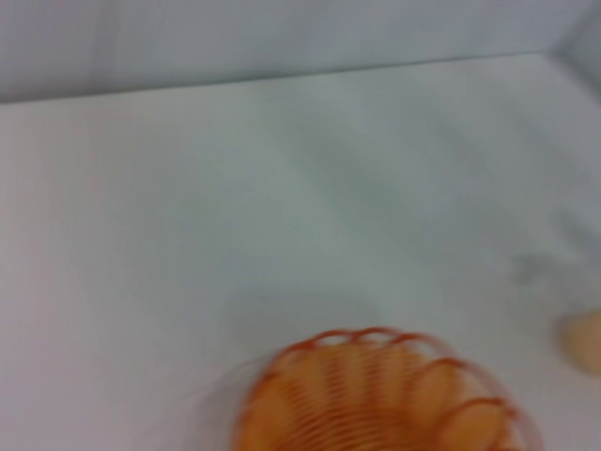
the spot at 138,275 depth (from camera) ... 39.4 cm
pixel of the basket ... 376,399
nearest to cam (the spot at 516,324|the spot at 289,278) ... The spot at 289,278
